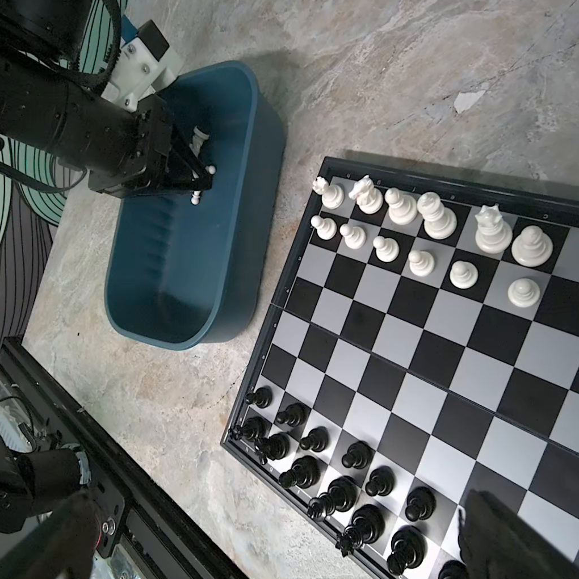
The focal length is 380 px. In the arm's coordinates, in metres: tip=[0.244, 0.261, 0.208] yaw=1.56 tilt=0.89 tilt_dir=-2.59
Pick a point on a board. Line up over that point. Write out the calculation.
Board: at (454, 373)
Spot straight below the gripper: (434, 442)
Gap right in the image ≈ 0.016 m
Gap up in the image ≈ 0.039 m
Image right, in the arm's axes = (cos(yaw), sin(yaw)) = (cos(1.56), sin(1.56)) = (0.011, 1.000)
Image up, in the arm's axes = (-sin(yaw), cos(yaw)) = (-1.000, 0.011)
Move = gap right × image right + gap up × image up = 0.016 × (0.011, 1.000) + 0.039 × (-1.000, 0.011) = (-0.039, 0.016) m
New position = tip + move = (0.244, 0.261) + (-0.039, 0.016) = (0.205, 0.277) m
Distance to move = √((-0.039)² + 0.016²) = 0.042 m
Lined up to begin with (within 0.02 m)? 0.042 ≥ 0.02, so no
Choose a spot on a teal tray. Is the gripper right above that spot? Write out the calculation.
Teal tray: at (183, 289)
Spot straight below the gripper: (434, 442)
Gap right in the image ≈ -0.249 m
Gap up in the image ≈ 0.134 m
Image right, in the arm's axes = (cos(yaw), sin(yaw)) = (cos(1.56), sin(1.56)) = (0.011, 1.000)
Image up, in the arm's axes = (-sin(yaw), cos(yaw)) = (-1.000, 0.011)
Move = gap right × image right + gap up × image up = -0.249 × (0.011, 1.000) + 0.134 × (-1.000, 0.011) = (-0.137, -0.248) m
New position = tip + move = (0.244, 0.261) + (-0.137, -0.248) = (0.107, 0.013) m
Distance to move = √((-0.137)² + (-0.248)²) = 0.283 m
Lined up (within 0.02 m)? 0.283 ≥ 0.02, so no
